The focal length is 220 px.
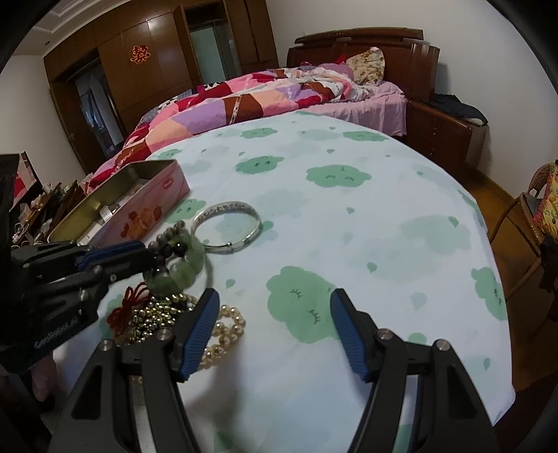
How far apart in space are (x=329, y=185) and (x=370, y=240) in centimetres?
8.4

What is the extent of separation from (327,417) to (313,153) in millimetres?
278

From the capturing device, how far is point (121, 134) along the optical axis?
11.357 ft

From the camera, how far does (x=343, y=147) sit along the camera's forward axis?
0.861 ft

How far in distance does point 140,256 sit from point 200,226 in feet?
0.28

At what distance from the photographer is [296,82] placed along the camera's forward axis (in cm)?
105.6

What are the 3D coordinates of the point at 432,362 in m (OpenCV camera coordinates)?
(0.061, 0.047, 0.053)

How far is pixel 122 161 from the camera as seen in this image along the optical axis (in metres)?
0.76

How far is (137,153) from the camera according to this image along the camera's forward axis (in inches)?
30.33

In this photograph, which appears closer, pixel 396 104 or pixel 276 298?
pixel 276 298

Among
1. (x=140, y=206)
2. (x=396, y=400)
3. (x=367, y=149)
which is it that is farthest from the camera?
(x=367, y=149)

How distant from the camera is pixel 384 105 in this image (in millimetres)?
1010

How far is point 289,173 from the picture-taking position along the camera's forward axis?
0.24 metres

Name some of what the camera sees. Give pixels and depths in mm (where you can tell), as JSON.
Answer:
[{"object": "pink tin", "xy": [139, 205], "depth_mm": 203}, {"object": "bead bracelet", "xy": [167, 240]}, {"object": "worktop", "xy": [348, 226], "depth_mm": 169}]

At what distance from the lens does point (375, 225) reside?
0.533ft

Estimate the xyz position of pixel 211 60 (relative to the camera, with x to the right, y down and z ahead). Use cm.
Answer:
(-108.7, -319.6, 274.9)

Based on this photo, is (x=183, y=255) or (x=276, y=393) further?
(x=183, y=255)

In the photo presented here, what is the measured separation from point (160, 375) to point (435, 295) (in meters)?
0.15
